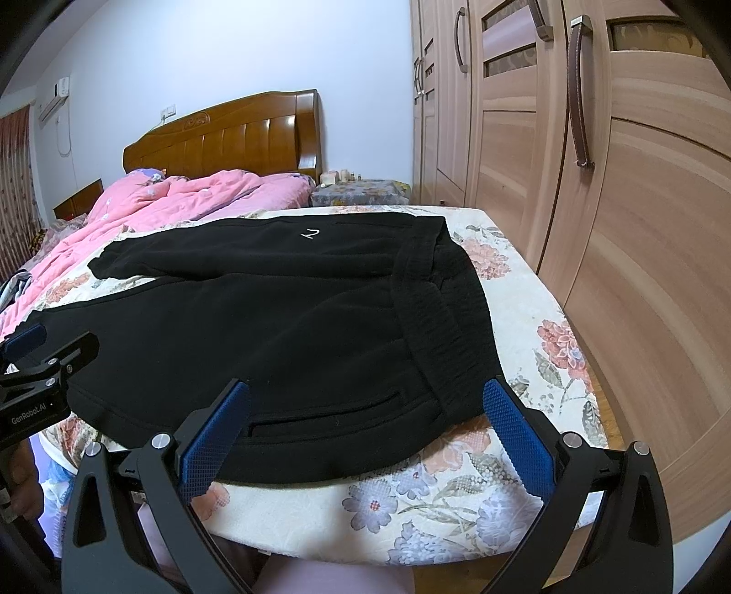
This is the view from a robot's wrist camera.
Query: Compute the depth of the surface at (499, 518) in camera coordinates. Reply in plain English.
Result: The z-distance from the camera to the surface at (499, 518) is 125 mm.
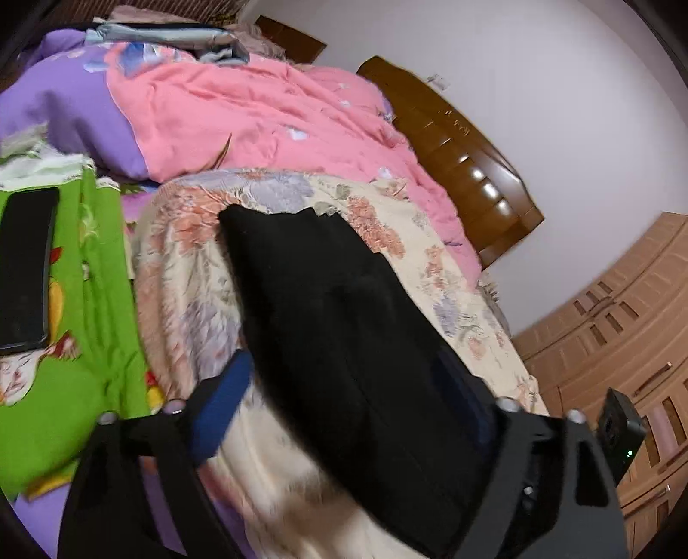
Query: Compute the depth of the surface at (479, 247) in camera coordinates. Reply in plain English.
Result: The z-distance from the camera to the surface at (479, 247) is 1518 mm.
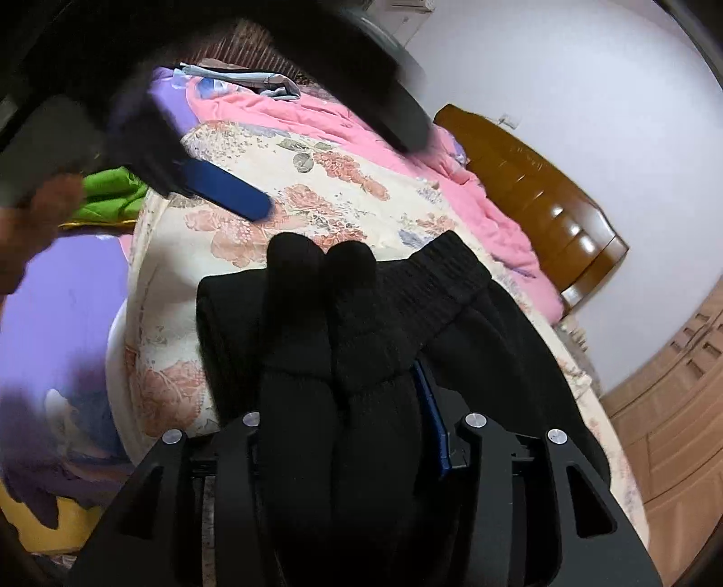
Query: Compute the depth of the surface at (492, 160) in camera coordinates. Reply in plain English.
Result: The z-distance from the camera to the surface at (492, 160) is 1567 mm.
